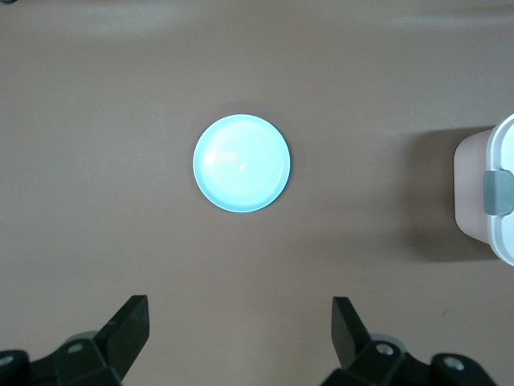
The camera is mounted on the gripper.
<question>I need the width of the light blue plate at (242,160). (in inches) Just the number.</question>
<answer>7.3</answer>
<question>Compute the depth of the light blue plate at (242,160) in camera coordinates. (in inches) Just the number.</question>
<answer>23.8</answer>
